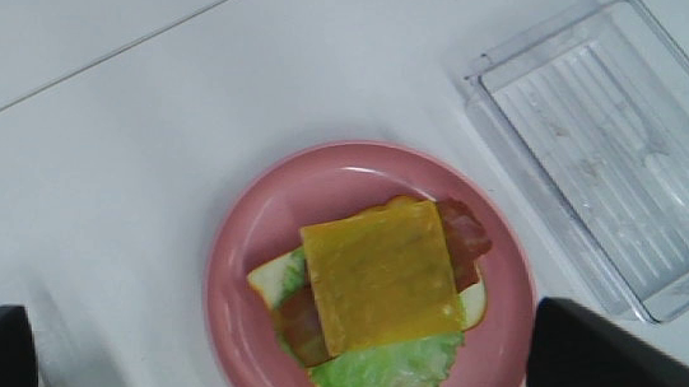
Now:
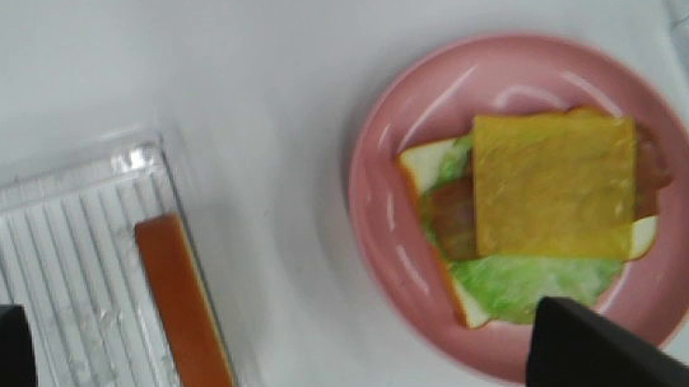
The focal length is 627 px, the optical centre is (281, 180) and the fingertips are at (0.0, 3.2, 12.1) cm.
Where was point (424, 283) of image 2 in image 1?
out of view
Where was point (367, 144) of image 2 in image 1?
[218, 272]
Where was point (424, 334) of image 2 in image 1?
out of view
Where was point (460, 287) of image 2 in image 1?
out of view
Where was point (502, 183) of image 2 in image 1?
[336, 284]
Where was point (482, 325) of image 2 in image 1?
out of view
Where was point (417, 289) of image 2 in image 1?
out of view
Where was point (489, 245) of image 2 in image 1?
[337, 344]
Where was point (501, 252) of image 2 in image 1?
[349, 349]
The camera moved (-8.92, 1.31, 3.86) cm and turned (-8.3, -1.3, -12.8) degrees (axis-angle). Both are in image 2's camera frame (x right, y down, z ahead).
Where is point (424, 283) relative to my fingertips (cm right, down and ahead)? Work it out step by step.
Match in image 1: out of view, so can't triangulate
Estimated depth ~ 37.3 cm
Right of the camera = (x - centre x) * depth / focal length = (424 - 281) * 37.3 / 627 = 8.5 cm
Down from the camera = (y - centre y) * depth / focal length = (283 - 180) * 37.3 / 627 = 6.1 cm
From the fingertips = (right, down, depth) - fingertips = (8.5, 6.1, 37.3) - (0.0, 3.2, 12.1) = (8.5, 2.9, 25.2) cm
If I closed now, would that point be between the fingertips? no
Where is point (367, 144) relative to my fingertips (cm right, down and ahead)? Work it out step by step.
Match in image 1: (218, 272)
Lens distortion: small
Corrected for the turn = (218, 272) rotated by (8.3, 1.3, 12.8) degrees = (224, 167)
Shift in x = 224 - 367 = -143 px
Pixels from centre = 224 - 281 = -57 px
Depth = (focal length * move right - pixels from centre * move ahead) / shift = (627 * (-8.92) - (-57) * 3.86) / (-143) = (-5592.84 - (-220.02)) / (-143) = -5372.82 / (-143) = 37.6 cm
Right of the camera = (x - centre x) * depth / focal length = (367 - 281) * 37.6 / 627 = 5.2 cm
Down from the camera = (y - centre y) * depth / focal length = (144 - 180) * 37.6 / 627 = -2.2 cm
From the fingertips = (right, down, depth) - fingertips = (5.2, -2.2, 37.6) - (0.0, 3.2, 12.1) = (5.2, -5.4, 25.5) cm
If I closed now, would that point be between the fingertips? no
